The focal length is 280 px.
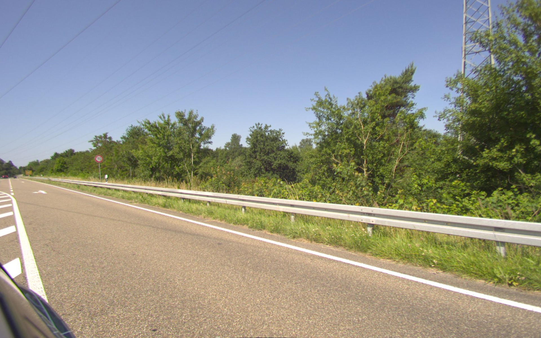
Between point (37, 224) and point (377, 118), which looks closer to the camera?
point (37, 224)

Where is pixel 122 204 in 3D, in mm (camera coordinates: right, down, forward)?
(-6689, 1646, 13059)

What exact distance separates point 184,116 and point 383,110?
49.3 feet

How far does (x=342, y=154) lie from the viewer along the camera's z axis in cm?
1232

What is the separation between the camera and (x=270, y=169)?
4261 centimetres

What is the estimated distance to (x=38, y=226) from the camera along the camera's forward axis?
7.91m

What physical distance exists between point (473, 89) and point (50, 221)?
1343cm

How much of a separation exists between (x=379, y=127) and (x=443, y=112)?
9.95 feet

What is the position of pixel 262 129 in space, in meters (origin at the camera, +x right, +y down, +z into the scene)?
(-0.56, -4.96, 37.84)

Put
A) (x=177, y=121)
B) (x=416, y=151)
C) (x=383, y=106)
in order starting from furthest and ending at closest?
(x=177, y=121)
(x=383, y=106)
(x=416, y=151)

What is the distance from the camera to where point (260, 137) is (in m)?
38.0

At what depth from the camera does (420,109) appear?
12393 mm

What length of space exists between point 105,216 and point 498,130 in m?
13.0

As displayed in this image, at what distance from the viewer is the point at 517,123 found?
316 inches

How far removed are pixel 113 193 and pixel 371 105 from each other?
15.4 m

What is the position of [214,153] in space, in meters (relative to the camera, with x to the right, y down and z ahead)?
(-4.31, -1.20, 23.23)

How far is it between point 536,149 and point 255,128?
32.8 metres

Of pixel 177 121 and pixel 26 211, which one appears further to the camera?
pixel 177 121

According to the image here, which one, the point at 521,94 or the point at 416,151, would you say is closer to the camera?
the point at 521,94

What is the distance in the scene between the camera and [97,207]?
1228cm

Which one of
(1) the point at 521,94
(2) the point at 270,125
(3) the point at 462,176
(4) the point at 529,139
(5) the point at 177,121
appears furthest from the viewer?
(2) the point at 270,125

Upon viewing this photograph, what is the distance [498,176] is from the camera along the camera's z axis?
9.15 meters

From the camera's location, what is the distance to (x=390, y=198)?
11544 mm
